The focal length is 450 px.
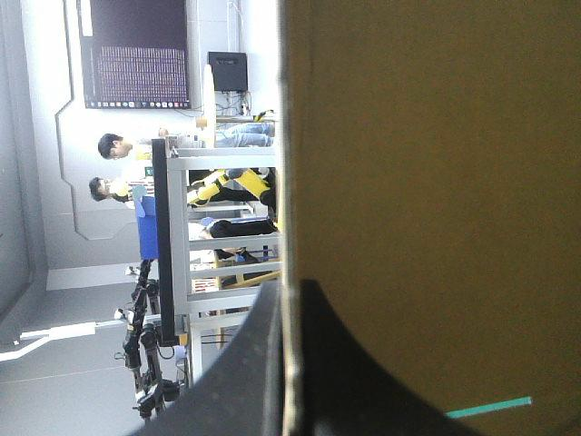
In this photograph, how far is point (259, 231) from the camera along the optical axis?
202.3 cm

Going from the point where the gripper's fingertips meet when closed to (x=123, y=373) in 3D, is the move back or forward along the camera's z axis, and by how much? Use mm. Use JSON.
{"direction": "forward", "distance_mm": 3360}

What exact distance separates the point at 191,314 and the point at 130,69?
422.0 cm

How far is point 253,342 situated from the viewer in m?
0.09

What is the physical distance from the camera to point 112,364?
357.0 cm

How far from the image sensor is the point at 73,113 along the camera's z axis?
474.0 cm

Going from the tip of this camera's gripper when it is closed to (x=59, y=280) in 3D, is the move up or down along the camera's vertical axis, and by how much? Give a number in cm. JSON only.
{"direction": "down", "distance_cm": 87.5}

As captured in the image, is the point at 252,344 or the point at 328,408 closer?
the point at 328,408

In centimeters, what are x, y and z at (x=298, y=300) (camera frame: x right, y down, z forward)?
(0.3, 2.4, 10.3)

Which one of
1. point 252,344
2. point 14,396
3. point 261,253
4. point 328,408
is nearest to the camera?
point 328,408

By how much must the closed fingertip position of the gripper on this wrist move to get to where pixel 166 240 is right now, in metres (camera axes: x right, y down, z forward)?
(-0.322, 0.087, 1.075)

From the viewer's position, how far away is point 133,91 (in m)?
4.86

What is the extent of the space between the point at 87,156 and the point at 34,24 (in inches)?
54.39

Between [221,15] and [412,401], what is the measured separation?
17.706 ft

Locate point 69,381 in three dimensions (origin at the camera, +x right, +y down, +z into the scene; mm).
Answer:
(-1629, 1398, 3399)

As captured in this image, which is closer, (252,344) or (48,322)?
(252,344)

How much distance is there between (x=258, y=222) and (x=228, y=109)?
120.79 inches

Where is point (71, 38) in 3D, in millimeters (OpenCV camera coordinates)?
(-2209, -1610, 4647)

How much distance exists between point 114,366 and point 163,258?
9.223 ft

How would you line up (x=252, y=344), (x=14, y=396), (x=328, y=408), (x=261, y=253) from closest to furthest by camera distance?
(x=328, y=408)
(x=252, y=344)
(x=261, y=253)
(x=14, y=396)

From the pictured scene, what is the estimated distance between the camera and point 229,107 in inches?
191.60

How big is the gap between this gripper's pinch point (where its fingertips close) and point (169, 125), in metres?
5.10

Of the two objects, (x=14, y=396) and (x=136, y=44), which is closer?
(x=14, y=396)

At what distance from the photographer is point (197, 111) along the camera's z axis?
16.545 feet

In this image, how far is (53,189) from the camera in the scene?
478.0 cm

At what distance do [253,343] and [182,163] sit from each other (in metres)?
1.16

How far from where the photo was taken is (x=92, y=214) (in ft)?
16.09
